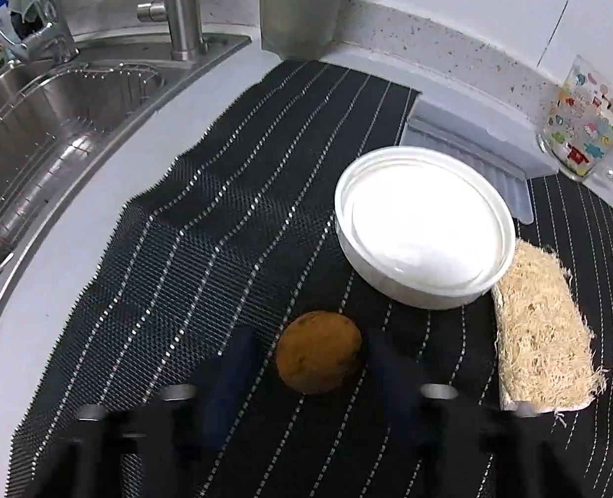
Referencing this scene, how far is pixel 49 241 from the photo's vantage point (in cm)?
14.0

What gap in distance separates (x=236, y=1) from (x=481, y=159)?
1.105ft

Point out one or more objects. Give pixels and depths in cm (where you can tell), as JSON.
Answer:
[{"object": "black striped mat", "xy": [185, 270], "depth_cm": 13.3}, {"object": "steel sink", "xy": [22, 151]}, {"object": "white round dish", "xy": [423, 225], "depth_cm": 14.3}]

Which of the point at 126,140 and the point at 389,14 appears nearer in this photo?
the point at 126,140

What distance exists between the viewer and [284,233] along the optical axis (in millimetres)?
149

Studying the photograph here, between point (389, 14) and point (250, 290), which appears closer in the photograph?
point (250, 290)

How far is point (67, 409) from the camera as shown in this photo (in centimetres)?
9.6

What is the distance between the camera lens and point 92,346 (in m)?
0.11

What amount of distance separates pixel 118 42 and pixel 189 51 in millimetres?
185

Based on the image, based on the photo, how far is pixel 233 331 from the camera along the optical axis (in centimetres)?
12.4

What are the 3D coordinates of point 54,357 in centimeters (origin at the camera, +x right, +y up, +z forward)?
(-12.9, -5.4, 10.8)

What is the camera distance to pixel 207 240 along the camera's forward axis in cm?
13.9

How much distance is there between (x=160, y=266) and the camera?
0.437ft

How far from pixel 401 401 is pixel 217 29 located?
0.42 m

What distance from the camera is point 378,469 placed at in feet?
0.33

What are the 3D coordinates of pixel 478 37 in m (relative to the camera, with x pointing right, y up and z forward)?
(0.178, 0.223, 0.222)

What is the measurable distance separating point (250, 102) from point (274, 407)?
202mm

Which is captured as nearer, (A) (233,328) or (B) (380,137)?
(A) (233,328)
